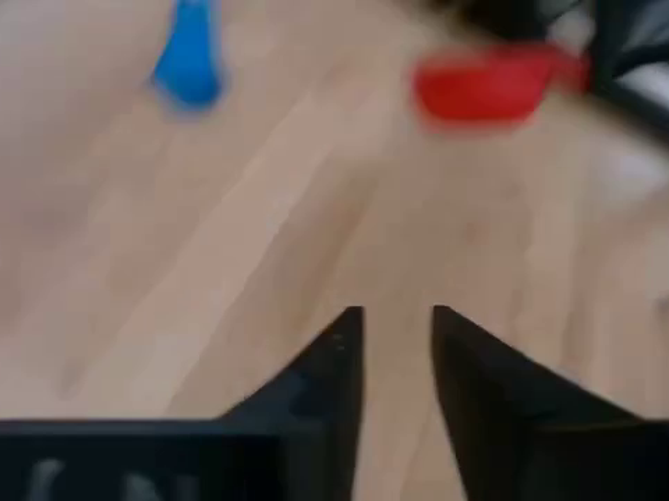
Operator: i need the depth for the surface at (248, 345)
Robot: Maybe 27.7 cm.
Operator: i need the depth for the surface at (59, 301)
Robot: Maybe 26.1 cm.
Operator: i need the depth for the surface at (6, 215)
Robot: Maybe 27.6 cm.
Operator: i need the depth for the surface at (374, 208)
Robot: Maybe 35.8 cm.
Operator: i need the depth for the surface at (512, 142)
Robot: Maybe 45.3 cm.
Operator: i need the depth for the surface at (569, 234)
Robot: Maybe 40.9 cm.
